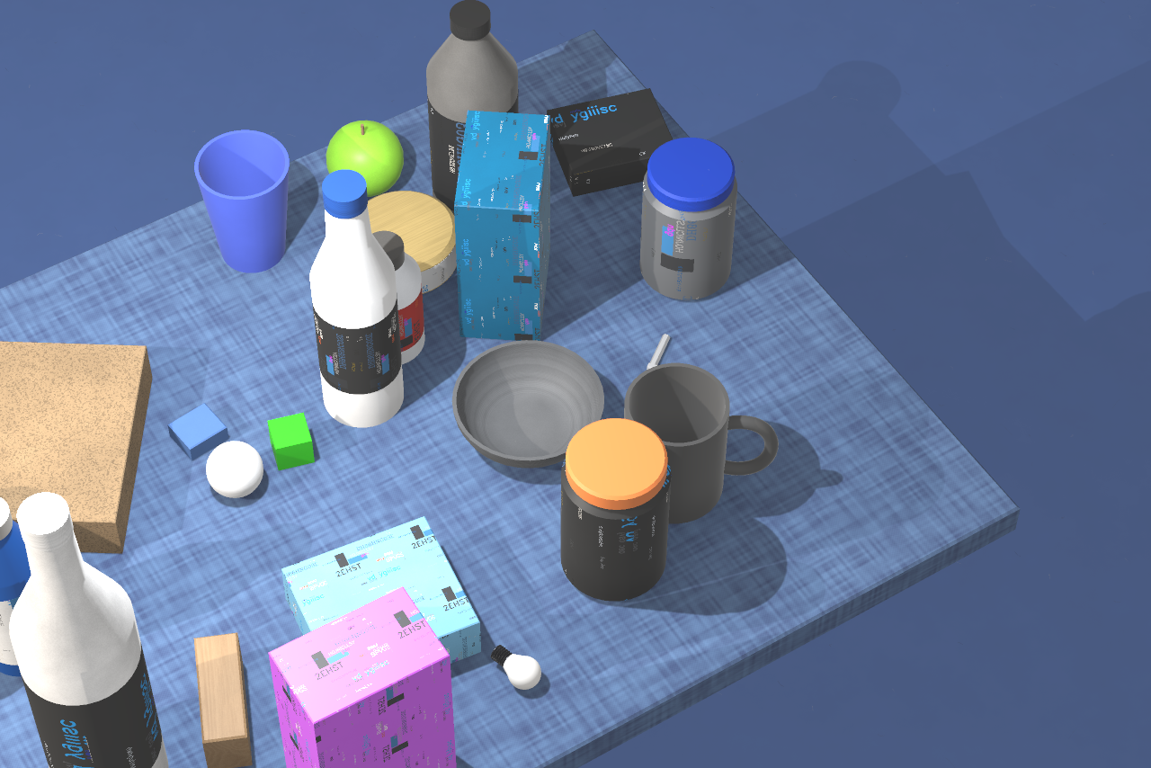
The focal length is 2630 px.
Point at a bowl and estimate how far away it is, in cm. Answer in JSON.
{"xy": [526, 402], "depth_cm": 195.1}
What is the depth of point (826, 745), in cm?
248.5
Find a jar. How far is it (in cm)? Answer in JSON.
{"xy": [615, 509], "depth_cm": 175.9}
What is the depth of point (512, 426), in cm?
193.7
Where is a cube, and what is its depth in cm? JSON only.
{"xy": [290, 441], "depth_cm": 189.9}
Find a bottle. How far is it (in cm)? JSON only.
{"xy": [80, 652], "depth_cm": 158.5}
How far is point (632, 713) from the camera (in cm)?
179.2
